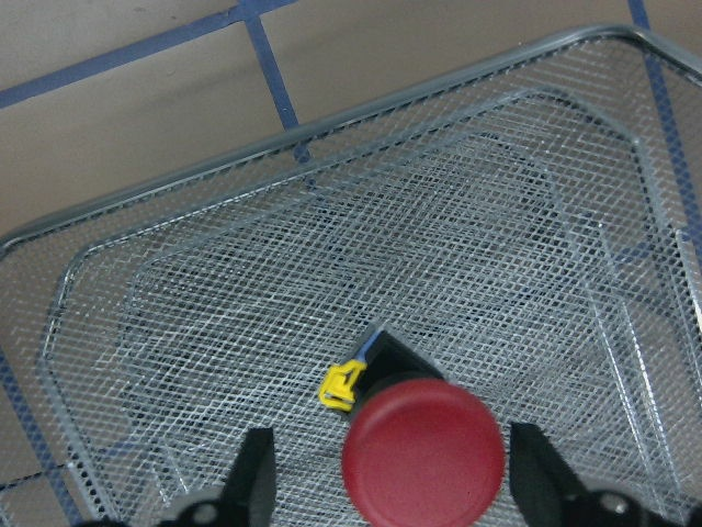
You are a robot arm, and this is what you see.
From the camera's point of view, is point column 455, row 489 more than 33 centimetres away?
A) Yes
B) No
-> B
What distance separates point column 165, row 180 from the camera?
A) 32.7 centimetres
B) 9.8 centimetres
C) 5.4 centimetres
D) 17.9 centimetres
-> D
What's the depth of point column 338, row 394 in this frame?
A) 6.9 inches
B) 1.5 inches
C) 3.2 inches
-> A
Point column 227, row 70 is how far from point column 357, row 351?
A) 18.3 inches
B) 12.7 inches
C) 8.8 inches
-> C
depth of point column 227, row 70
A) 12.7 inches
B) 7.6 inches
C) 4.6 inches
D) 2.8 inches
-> A
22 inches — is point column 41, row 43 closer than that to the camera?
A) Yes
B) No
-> A
